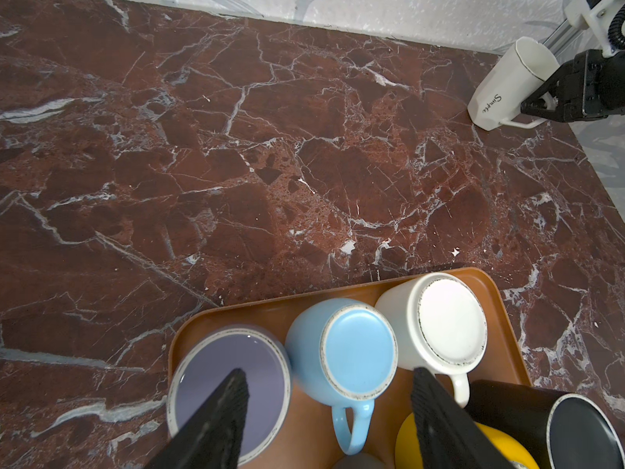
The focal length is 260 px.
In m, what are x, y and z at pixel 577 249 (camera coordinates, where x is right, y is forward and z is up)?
(0.441, 0.406, -0.023)

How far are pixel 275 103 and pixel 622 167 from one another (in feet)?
2.32

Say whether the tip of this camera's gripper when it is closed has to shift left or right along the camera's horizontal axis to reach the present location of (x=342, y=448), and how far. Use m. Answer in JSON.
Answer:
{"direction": "right", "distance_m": 0.020}

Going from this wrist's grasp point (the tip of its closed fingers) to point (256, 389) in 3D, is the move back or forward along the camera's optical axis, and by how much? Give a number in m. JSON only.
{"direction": "forward", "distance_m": 0.082}

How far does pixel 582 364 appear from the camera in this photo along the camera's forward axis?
1.098 ft

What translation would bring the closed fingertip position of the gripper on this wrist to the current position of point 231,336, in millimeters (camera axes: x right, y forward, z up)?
(-60, 89, -14)

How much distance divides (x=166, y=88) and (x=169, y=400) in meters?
0.34

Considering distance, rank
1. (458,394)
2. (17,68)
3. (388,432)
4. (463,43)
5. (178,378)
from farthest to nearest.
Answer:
(463,43)
(17,68)
(388,432)
(458,394)
(178,378)

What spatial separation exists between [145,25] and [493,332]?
1.953ft

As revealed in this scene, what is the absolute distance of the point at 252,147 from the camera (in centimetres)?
34.2

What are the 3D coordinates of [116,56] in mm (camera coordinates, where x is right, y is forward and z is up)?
(-245, 347, 209)

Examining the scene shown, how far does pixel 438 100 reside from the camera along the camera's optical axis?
1.490ft

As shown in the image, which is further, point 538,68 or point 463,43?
point 463,43

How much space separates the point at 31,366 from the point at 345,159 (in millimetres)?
366

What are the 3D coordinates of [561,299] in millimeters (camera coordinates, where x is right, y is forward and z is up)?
(369, 364, -90)

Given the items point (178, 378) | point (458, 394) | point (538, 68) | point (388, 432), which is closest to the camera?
point (178, 378)

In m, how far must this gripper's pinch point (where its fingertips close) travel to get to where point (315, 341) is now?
0.09

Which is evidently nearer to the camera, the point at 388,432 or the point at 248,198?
the point at 388,432

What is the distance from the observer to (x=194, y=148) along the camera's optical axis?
0.33 metres

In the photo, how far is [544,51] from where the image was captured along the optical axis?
379 mm

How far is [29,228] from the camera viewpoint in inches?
10.39

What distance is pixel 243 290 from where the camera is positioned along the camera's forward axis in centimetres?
28.2

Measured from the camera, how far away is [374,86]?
430 mm

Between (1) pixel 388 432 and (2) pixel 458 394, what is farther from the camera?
(1) pixel 388 432

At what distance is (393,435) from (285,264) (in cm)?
19.6

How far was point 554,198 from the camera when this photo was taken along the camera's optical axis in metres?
0.43

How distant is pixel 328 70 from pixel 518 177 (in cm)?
36.6
